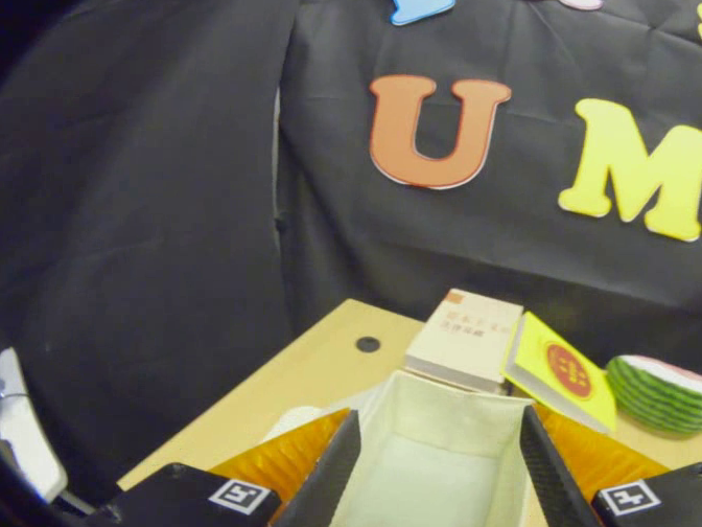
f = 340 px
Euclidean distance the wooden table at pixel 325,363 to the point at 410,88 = 78 centimeters
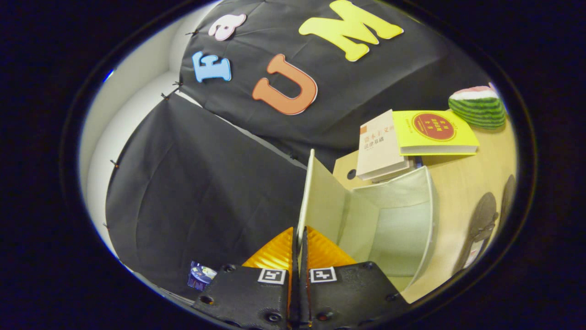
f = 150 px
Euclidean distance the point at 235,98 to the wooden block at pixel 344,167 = 85 centimeters
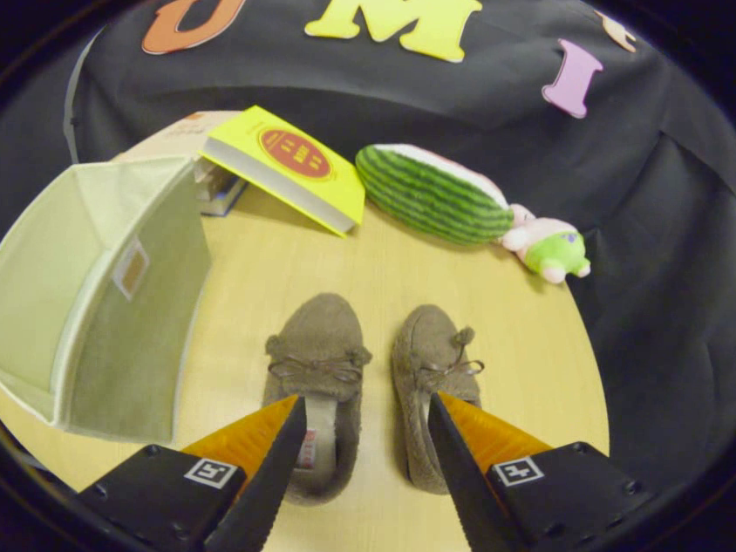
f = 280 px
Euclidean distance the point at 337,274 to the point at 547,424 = 40 centimeters
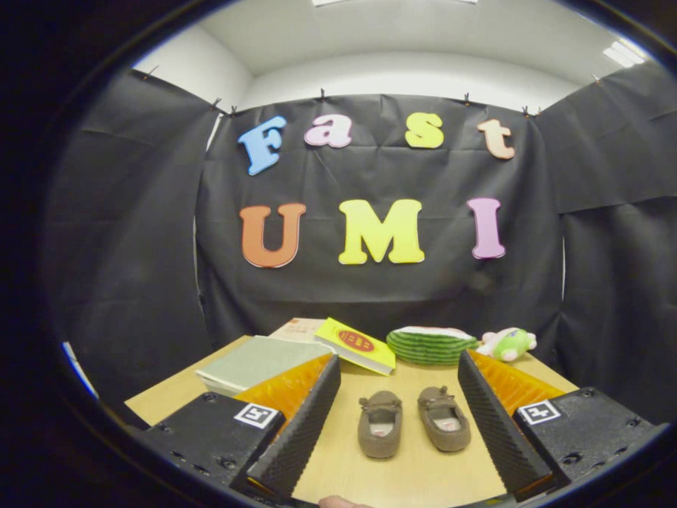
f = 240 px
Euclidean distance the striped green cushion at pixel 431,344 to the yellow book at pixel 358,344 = 24 centimeters
